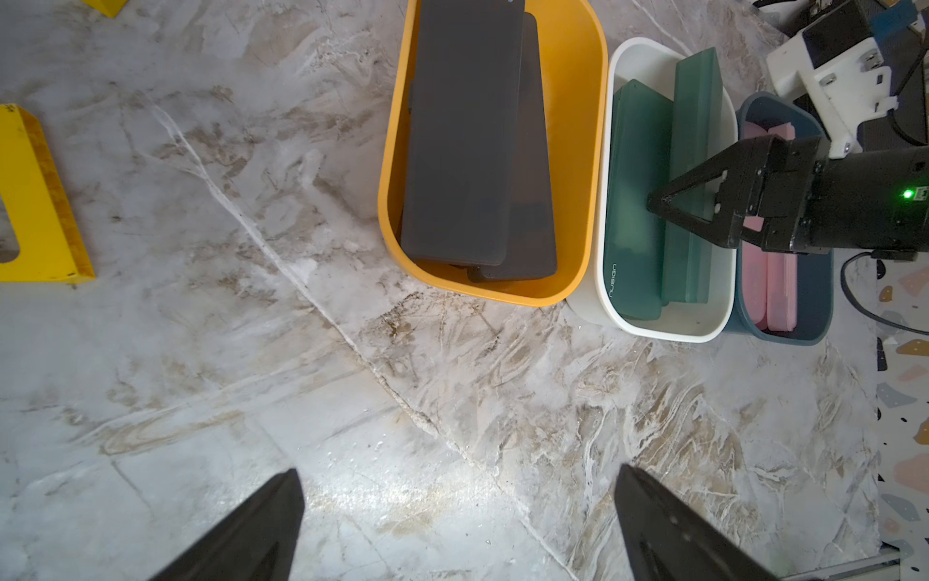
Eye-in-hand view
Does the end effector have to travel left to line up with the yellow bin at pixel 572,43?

no

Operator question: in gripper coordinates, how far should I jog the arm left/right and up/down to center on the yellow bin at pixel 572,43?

The gripper should go 9.9 cm right and 14.8 cm up.

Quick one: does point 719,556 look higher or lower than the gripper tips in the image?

Point 719,556 is lower in the image.

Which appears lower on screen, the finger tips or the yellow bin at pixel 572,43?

The finger tips are lower in the camera image.

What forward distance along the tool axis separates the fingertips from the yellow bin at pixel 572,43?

About 28.6 cm along the axis.

